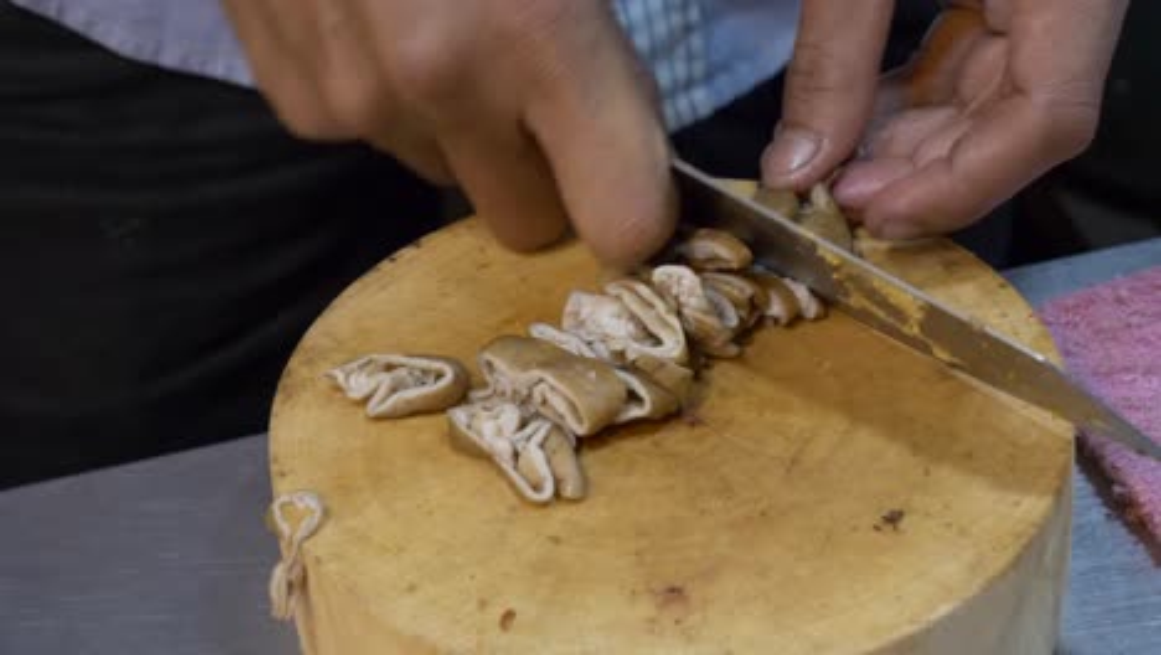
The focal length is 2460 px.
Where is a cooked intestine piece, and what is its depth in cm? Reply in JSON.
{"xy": [551, 383], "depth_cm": 78.0}
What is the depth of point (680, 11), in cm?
94.8
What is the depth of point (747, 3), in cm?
97.6
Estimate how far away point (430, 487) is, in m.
0.776
